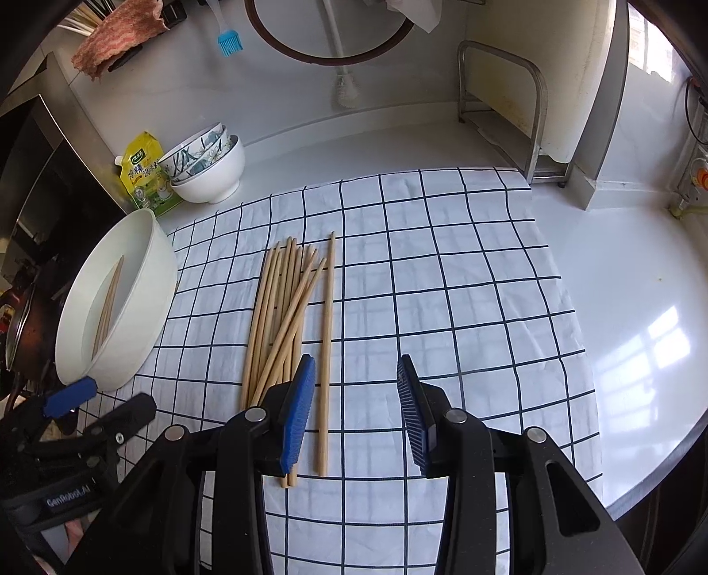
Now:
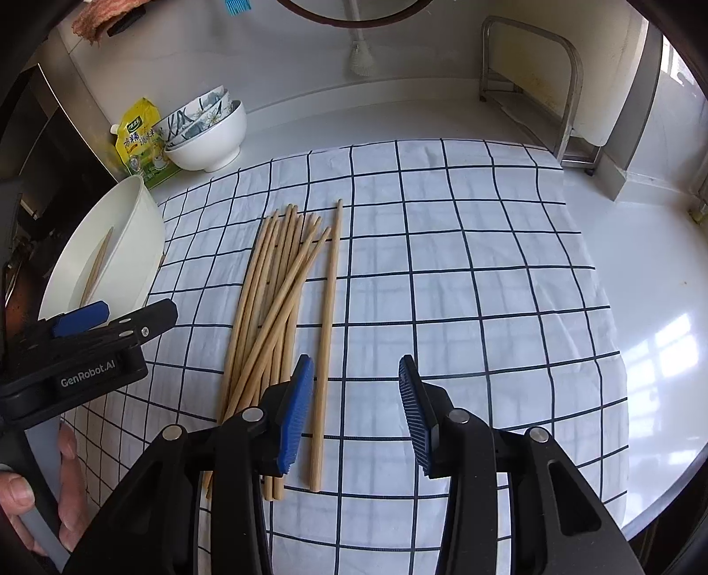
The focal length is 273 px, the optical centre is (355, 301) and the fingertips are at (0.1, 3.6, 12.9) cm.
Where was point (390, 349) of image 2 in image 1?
[379, 358]
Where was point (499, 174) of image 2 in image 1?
[472, 199]
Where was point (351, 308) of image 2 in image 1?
[345, 326]
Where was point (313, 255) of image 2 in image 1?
[313, 282]
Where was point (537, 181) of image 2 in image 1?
[507, 202]
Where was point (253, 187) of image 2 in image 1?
[256, 221]
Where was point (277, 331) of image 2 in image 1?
[286, 347]
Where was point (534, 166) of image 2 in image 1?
[503, 189]
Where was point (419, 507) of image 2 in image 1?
[409, 486]
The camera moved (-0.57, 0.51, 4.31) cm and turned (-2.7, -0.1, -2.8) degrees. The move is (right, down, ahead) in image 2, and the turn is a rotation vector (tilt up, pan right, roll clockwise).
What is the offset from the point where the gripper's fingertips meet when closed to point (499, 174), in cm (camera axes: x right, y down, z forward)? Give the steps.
Same point in image 1: (472, 199)
Lens distortion: too large to triangulate
Estimated depth ≈ 21.9 cm
Right of the camera ≈ 14.1 cm
Down from the camera ≈ -12.5 cm
Offset = (right, down, depth) − fingertips = (14.1, -12.5, 21.9) − (0.1, 3.6, 12.9) = (14.0, -16.1, 9.0) cm
Between the fingers? no
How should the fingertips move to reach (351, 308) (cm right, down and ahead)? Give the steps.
Same point in image 1: (345, 326)
Lens distortion: small
Without the rotation = (345, 326) rotated by (2.7, 0.1, 2.8) degrees = (345, 313)
Shift in x = 345 − 351 = -6 px, too small to triangulate
Estimated depth ≈ 19.8 cm
Right of the camera = (x − centre x) × depth / focal length = (351 − 355) × 19.8 / 273 = -0.3 cm
Down from the camera = (y − centre y) × depth / focal length = (308 − 301) × 19.8 / 273 = 0.5 cm
Offset = (right, down, depth) − fingertips = (-0.3, 0.5, 19.8) − (0.1, 3.6, 12.9) = (-0.4, -3.1, 6.9) cm
Between the fingers? no
